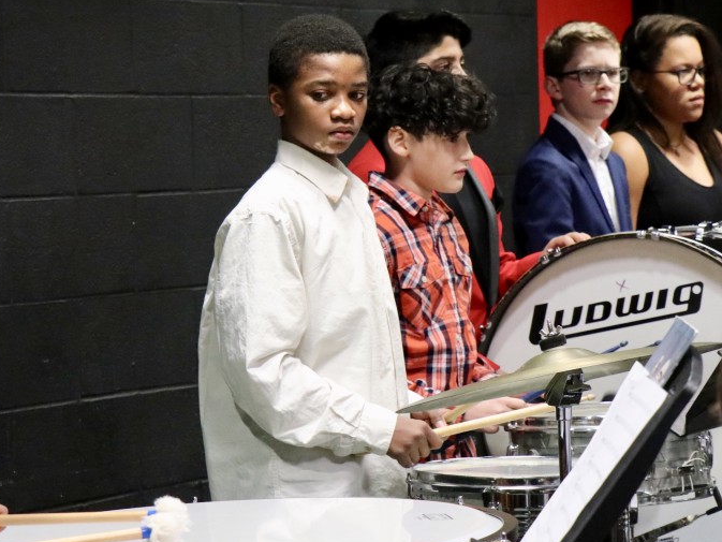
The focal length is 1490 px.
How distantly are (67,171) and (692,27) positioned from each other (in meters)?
1.76

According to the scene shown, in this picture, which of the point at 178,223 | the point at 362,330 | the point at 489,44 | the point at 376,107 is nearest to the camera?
the point at 362,330

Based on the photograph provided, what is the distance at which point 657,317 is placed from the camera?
3.30 meters

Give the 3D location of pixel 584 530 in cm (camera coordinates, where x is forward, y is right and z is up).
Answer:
(147, 22, -25)

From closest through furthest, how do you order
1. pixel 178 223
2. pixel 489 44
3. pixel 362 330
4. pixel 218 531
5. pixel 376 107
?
pixel 218 531
pixel 362 330
pixel 376 107
pixel 178 223
pixel 489 44

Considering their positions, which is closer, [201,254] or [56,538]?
[56,538]

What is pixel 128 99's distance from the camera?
140 inches

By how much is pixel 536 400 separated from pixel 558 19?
2087 millimetres

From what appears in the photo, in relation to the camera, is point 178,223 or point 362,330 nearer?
point 362,330

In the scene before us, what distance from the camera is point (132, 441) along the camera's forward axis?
11.8 ft

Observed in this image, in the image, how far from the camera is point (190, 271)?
3722 millimetres

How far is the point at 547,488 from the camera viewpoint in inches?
92.9

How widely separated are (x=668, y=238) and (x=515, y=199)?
24.0 inches

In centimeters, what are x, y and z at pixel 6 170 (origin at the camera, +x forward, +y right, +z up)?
(331, -79, 23)

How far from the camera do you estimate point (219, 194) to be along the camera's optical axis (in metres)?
3.78

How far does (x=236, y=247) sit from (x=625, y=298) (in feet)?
3.82

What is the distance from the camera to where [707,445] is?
2905 millimetres

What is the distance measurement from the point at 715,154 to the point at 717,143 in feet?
0.15

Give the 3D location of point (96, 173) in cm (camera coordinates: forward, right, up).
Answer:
(350, -62, 23)

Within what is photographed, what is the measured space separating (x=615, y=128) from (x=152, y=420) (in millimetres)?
1476

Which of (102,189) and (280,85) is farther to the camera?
(102,189)

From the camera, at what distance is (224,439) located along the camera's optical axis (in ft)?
8.41

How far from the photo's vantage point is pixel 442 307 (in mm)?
2874
